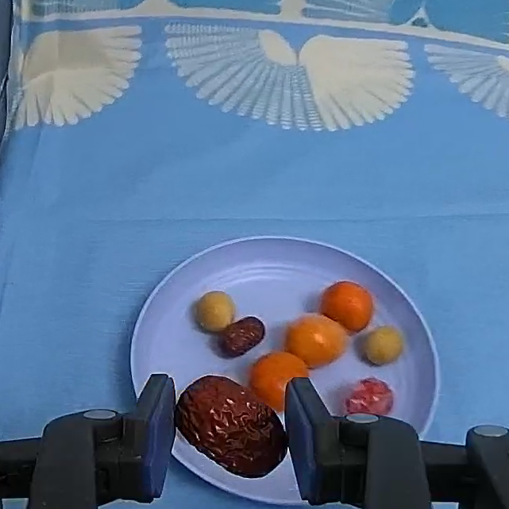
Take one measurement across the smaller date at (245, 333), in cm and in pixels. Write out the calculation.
True size ~ 3.3 cm
Edges: (220, 350), (262, 322)
Apparent size = sqrt((262 - 220)**2 + (350 - 322)**2) = 50 px
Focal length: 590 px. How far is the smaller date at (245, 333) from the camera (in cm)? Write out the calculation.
Depth = focal length * true size / apparent size = 590 * 3.3 / 50 = 38.9 cm
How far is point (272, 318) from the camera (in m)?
0.405
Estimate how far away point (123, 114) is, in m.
0.552
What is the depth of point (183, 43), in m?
0.604
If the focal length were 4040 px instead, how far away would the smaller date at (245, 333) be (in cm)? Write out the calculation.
Depth = focal length * true size / apparent size = 4040 * 3.3 / 50 = 266.6 cm
